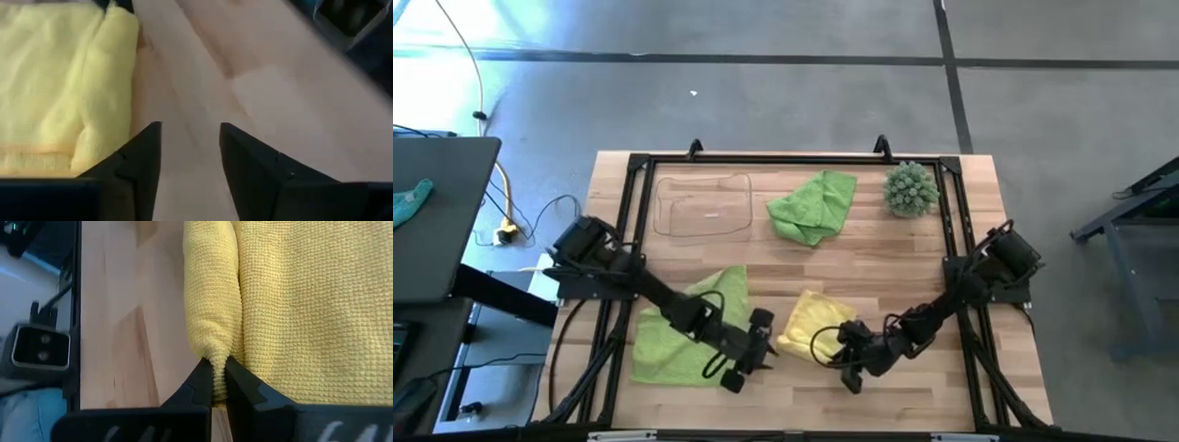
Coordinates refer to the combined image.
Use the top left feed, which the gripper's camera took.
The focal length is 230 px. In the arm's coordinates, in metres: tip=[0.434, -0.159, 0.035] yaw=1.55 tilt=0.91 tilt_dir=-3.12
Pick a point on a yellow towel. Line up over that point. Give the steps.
Yellow towel: at (35, 84)
Where the gripper would land: (194, 159)
Error right in the picture: about -0.119 m
Error up in the picture: about 0.058 m
Picture right, in the arm's axes = (cos(yaw), sin(yaw)) = (cos(1.55), sin(1.55)) = (0.021, 1.000)
Picture up, in the arm's axes = (-sin(yaw), cos(yaw)) = (-1.000, 0.021)
Move = error right * picture right + error up * picture up = -0.119 * (0.021, 1.000) + 0.058 * (-1.000, 0.021) = (-0.060, -0.118) m
Goal = tip + move = (0.434, -0.159) + (-0.060, -0.118) = (0.374, -0.277) m
Length of the move = sqrt((-0.060)^2 + (-0.118)^2) = 0.132 m
Already lined up (within 0.02 m)? 0.132 >= 0.02, so no
